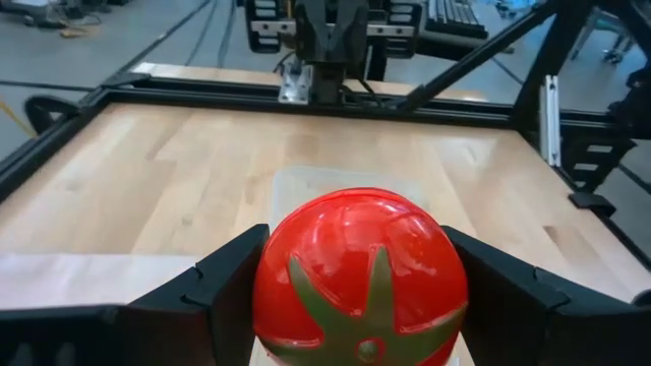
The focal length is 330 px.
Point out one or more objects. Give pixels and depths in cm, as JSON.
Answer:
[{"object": "red tomato", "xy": [360, 277], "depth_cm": 6.7}]

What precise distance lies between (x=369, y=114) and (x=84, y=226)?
0.433 metres

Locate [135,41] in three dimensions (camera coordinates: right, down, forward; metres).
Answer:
(-1.670, -1.260, 2.833)

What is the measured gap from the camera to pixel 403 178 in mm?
456

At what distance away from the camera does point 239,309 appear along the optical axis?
7.5cm

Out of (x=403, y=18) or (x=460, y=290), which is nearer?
(x=460, y=290)

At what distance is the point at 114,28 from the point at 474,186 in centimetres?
369.6

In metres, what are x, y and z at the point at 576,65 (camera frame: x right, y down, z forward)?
(2.397, -1.166, 3.147)

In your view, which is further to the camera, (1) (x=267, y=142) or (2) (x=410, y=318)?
(1) (x=267, y=142)

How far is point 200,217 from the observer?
0.366 metres

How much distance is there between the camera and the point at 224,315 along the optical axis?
0.067 metres

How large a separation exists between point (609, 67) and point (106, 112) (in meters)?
4.261

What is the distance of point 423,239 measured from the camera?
0.073 metres

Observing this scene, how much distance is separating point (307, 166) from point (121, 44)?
3.114 meters

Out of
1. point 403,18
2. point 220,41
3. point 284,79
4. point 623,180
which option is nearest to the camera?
point 403,18

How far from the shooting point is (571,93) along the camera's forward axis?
8.420 ft

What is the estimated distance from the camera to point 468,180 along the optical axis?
0.466m

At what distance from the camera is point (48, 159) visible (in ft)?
1.357
